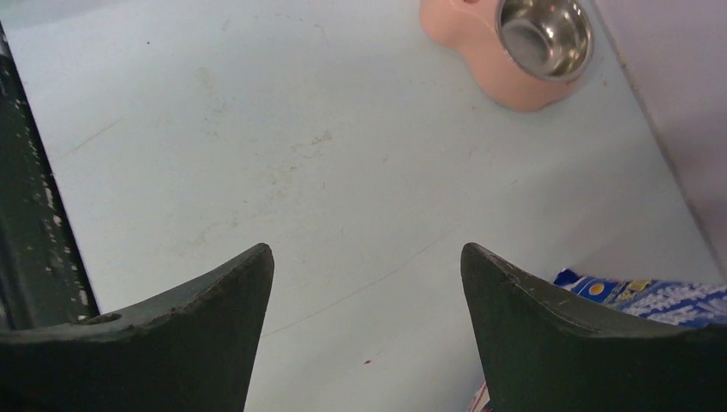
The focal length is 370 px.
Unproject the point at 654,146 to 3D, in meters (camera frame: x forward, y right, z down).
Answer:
(0.512, 0.404, -0.085)

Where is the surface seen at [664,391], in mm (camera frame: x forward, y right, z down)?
(52, 42, 26)

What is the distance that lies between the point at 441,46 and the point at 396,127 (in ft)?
0.420

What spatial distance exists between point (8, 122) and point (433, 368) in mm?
492

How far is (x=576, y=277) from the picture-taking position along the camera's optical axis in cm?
43.6

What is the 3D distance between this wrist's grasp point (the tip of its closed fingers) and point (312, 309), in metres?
0.256

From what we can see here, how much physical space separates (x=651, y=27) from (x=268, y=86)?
1.681 feet

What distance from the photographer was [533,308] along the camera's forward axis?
0.084 meters

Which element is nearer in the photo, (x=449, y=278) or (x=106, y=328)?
(x=106, y=328)

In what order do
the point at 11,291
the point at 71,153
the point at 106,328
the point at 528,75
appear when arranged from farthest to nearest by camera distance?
the point at 528,75 > the point at 71,153 > the point at 11,291 > the point at 106,328

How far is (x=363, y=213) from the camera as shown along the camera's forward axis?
0.410m

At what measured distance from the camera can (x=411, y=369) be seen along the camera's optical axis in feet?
1.289

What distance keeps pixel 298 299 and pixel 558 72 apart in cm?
41.6

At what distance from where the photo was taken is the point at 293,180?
40.1 centimetres

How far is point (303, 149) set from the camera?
40.8 centimetres

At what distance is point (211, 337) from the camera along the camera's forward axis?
0.094m

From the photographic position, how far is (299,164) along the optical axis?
0.405m

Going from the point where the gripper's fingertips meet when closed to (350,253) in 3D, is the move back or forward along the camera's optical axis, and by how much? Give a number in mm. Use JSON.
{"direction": "forward", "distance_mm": 251}

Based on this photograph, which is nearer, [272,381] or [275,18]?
[272,381]

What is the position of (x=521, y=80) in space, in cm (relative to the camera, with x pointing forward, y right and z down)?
(42.9, 18.1, -14.8)

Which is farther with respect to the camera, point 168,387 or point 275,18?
point 275,18

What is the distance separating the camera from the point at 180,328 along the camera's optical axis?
7.9cm

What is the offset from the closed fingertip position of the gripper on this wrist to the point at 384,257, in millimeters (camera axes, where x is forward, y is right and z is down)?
(258, 20, 37)

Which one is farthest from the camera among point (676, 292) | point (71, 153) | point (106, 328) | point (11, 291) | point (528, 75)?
point (528, 75)

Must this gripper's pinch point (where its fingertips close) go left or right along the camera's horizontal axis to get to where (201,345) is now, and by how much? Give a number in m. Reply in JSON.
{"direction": "left", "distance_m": 0.039}

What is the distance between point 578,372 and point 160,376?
79 mm

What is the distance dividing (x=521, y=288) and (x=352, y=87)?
0.378 metres
